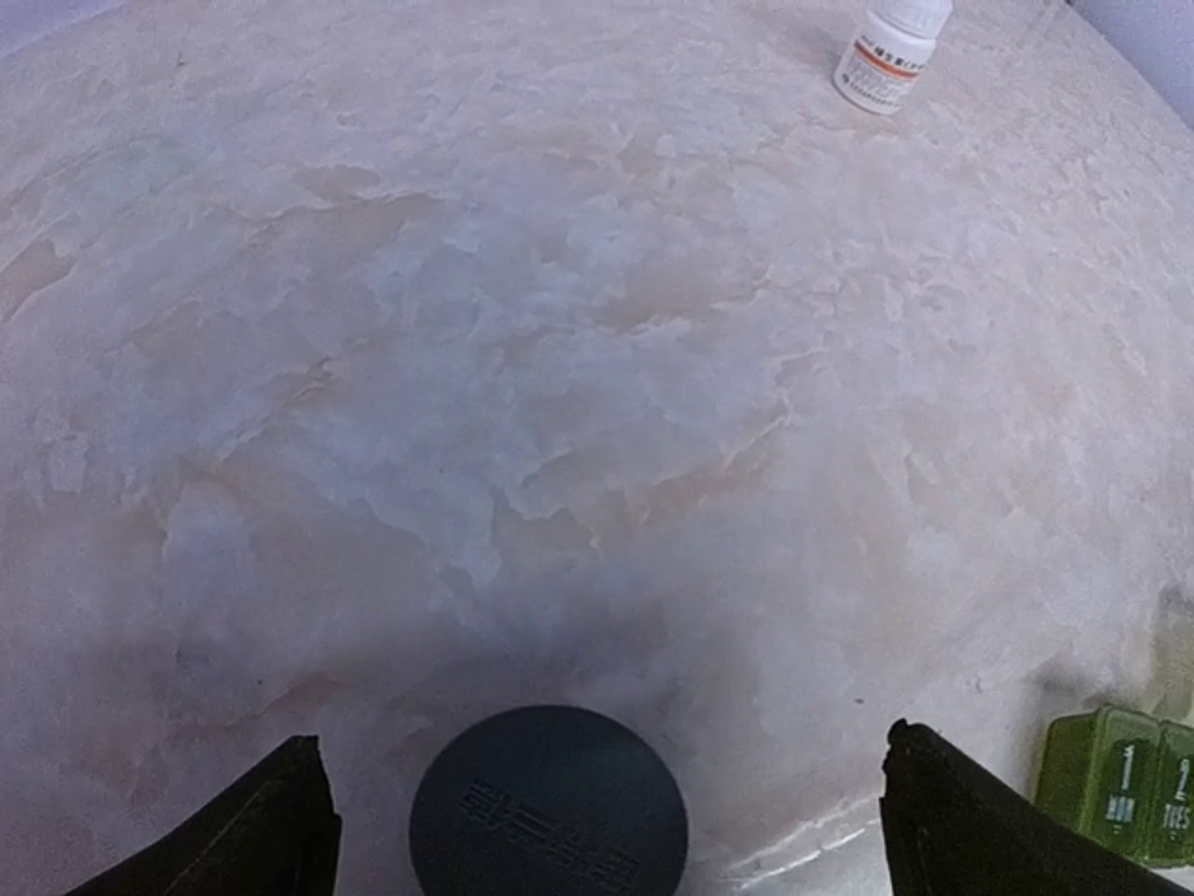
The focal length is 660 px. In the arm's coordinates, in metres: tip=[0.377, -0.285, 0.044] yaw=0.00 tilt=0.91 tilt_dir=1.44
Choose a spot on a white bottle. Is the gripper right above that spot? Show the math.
White bottle: at (892, 45)
Where the gripper would land: (580, 767)
Error right in the image ≈ 0.120 m
Error up in the image ≈ 0.235 m
Image right, in the arm's axes = (cos(yaw), sin(yaw)) = (cos(0.00), sin(0.00)) = (1.000, 0.000)
Image up, in the arm's axes = (-sin(yaw), cos(yaw)) = (0.000, 1.000)
Move = error right · image right + error up · image up = 0.120 · (1.000, 0.000) + 0.235 · (0.000, 1.000) = (0.120, 0.235) m
Goal = tip + move = (0.377, -0.285) + (0.120, 0.235) = (0.497, -0.050) m
Distance to move = √(0.120² + 0.235²) = 0.264 m
Lined up (within 0.02 m)? 0.264 ≥ 0.02, so no
